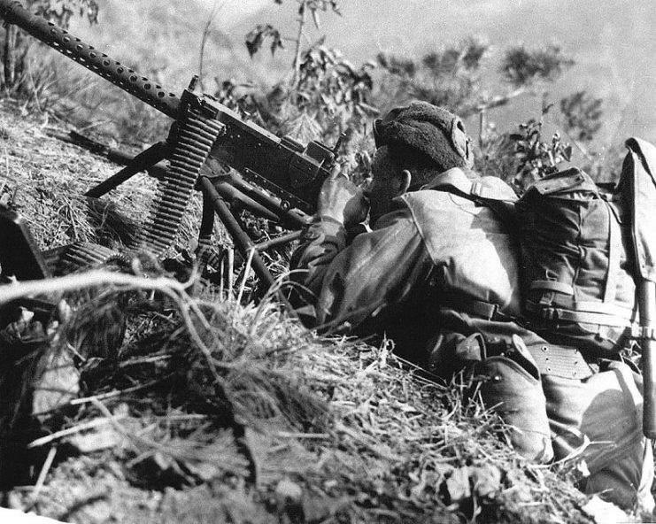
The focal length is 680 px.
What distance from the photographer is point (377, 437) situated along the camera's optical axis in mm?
2467

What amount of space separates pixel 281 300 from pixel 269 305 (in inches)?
11.2

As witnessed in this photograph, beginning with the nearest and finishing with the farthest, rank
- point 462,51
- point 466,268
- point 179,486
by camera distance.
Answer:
1. point 179,486
2. point 466,268
3. point 462,51

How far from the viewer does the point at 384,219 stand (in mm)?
3156

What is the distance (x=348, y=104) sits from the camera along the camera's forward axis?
637 cm

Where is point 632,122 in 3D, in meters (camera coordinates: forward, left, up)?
(8.75, -3.91, 1.79)

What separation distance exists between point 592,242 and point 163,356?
174 cm

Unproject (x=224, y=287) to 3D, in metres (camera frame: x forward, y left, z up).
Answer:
(3.39, 0.51, -0.13)

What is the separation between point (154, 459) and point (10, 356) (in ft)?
2.56

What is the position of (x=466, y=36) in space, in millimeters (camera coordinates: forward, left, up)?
(9523, -1941, 3147)

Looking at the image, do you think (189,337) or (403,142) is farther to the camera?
(403,142)

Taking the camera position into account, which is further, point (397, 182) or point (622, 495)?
point (397, 182)

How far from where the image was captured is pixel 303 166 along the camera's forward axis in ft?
12.3

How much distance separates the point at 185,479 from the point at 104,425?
1.09 feet

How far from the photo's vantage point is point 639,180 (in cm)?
288

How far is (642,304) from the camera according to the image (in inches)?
110

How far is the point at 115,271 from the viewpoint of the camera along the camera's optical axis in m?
2.85

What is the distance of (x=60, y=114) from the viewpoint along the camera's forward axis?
5941 millimetres

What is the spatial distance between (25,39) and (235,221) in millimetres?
4012

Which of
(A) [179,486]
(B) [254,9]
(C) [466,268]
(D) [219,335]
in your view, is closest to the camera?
(A) [179,486]

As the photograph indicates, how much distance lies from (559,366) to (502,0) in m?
4.44

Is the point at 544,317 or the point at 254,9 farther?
the point at 254,9

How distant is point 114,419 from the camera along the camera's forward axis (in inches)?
83.7
